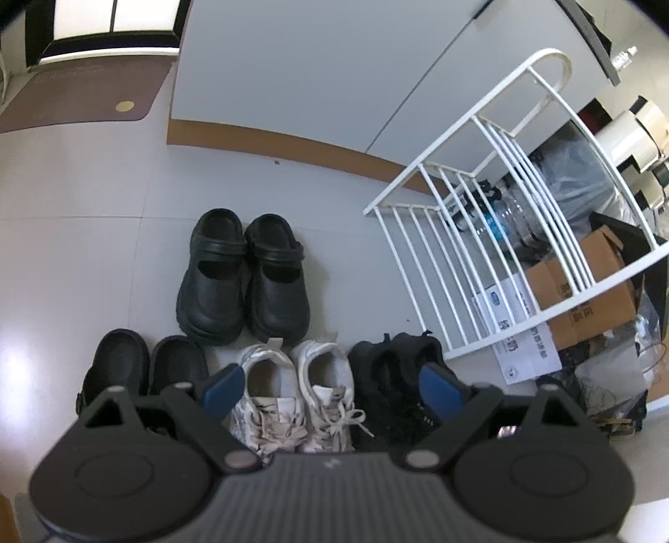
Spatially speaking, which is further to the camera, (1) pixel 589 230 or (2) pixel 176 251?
(1) pixel 589 230

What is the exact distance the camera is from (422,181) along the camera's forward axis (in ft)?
2.954

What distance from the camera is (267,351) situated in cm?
42.3

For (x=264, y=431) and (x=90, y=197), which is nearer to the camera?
(x=264, y=431)

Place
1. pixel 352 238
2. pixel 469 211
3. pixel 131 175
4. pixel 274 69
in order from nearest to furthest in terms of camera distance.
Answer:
1. pixel 274 69
2. pixel 131 175
3. pixel 352 238
4. pixel 469 211

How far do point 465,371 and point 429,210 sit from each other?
0.474m

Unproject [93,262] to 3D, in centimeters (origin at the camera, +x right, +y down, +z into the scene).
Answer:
(-44.3, -5.7, 44.6)

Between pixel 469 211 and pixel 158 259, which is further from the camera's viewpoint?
pixel 469 211

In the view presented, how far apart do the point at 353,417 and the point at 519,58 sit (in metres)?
0.822

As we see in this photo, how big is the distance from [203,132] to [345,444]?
70.8cm

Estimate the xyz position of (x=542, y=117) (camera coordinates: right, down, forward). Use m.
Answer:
(0.579, -0.486, 0.604)

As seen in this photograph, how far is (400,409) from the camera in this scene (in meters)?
0.500

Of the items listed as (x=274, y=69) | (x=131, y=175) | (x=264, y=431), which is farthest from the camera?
(x=131, y=175)

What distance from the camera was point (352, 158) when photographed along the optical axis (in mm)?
775

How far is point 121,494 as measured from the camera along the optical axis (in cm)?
4.1

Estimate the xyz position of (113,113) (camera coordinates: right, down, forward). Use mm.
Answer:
(-589, -483, 571)

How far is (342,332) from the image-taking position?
621mm

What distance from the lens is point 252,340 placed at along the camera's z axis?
0.530m

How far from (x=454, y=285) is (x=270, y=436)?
2.191 feet

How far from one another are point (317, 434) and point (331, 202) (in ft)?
1.804

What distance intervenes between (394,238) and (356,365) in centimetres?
40.0

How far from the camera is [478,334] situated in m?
0.779

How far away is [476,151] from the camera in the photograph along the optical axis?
2.446 feet
